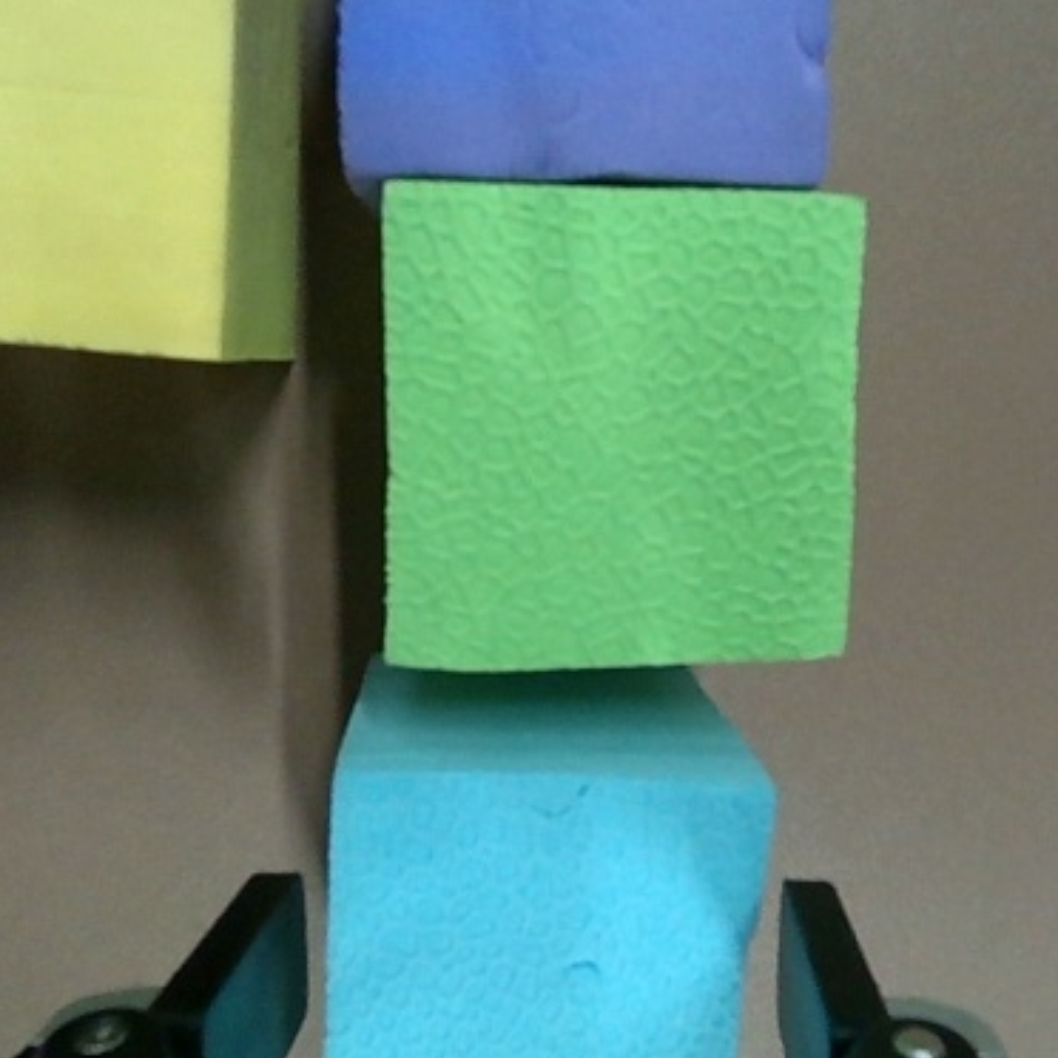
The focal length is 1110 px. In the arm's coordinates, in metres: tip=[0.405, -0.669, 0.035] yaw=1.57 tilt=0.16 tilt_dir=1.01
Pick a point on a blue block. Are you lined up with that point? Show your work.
Blue block: pixel (544, 922)
Where the gripper would land: (542, 960)
Offset right in the image ≈ -0.001 m
Offset up in the image ≈ 0.021 m
Image right, in the arm's axes = (cos(yaw), sin(yaw)) = (cos(1.57), sin(1.57)) = (0.001, 1.000)
Image up, in the arm's axes = (-sin(yaw), cos(yaw)) = (-1.000, 0.001)
Move = offset right × image right + offset up × image up = -0.001 × (0.001, 1.000) + 0.021 × (-1.000, 0.001) = (-0.021, -0.001) m
Goal = tip + move = (0.405, -0.669) + (-0.021, -0.001) = (0.384, -0.670) m
Distance to move = √((-0.021)² + (-0.001)²) = 0.021 m
Lined up (within 0.02 m)? 0.021 ≥ 0.02, so no
